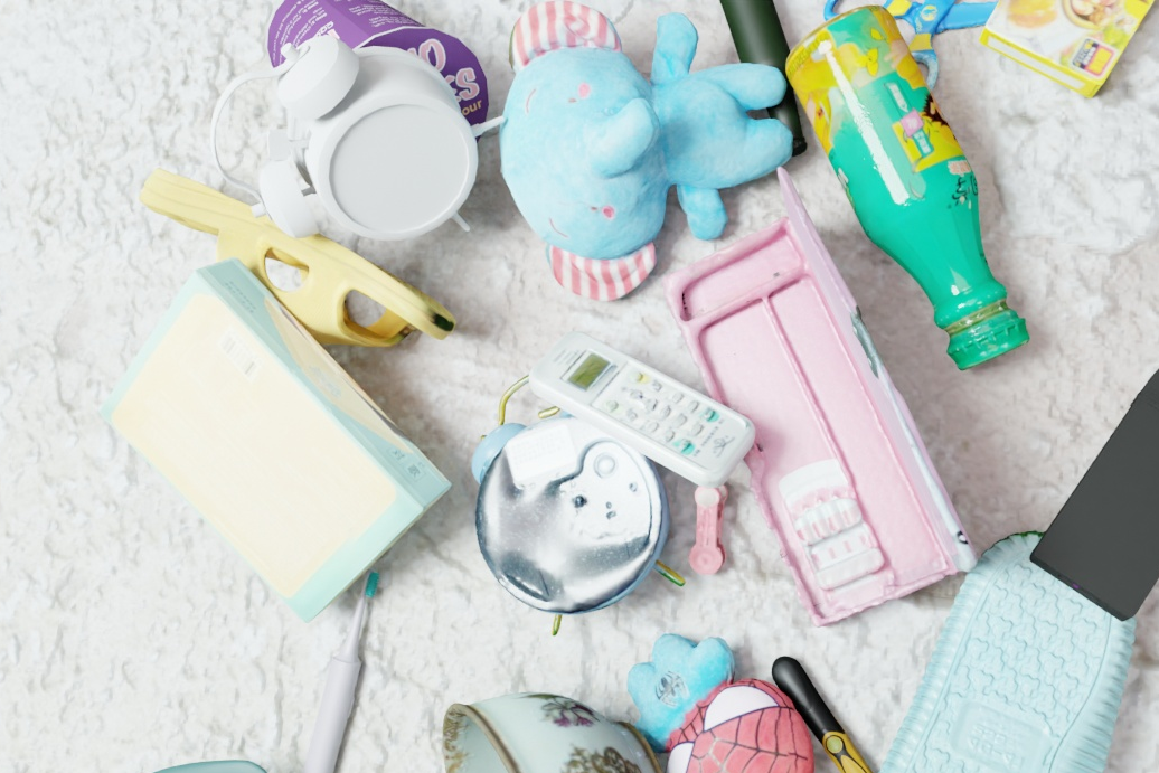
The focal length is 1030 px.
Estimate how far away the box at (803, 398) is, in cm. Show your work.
Edges: (779, 169), (968, 572)
Real size ≈ 24.6 cm
Size in pixels = √((968 - 779)² + (572 - 169)²) = 445 px
Depth = focal length · real size / size in pixels = 1030 · 24.6 / 445 = 56.9 cm
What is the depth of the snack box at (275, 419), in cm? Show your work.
Edges: (160, 322), (386, 551)
Real size ≈ 20.1 cm
Size in pixels = √((386 - 160)² + (551 - 322)²) = 322 px
Depth = focal length · real size / size in pixels = 1030 · 20.1 / 322 = 64.3 cm
